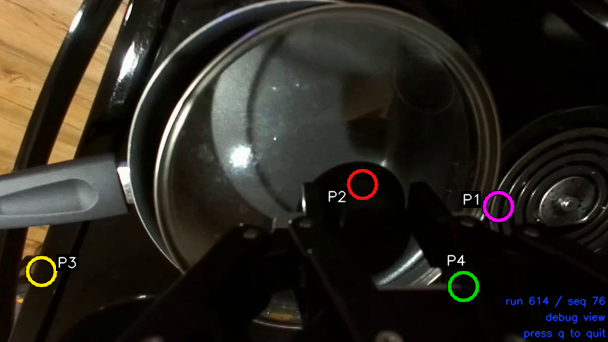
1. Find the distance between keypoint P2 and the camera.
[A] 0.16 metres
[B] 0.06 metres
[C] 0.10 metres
[A]
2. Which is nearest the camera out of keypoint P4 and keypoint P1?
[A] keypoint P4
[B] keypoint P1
[A]
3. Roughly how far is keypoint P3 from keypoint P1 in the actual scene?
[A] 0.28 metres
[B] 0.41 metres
[B]
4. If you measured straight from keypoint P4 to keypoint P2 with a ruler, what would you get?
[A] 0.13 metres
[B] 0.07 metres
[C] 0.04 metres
[B]
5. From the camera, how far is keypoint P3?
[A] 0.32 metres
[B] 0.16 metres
[A]
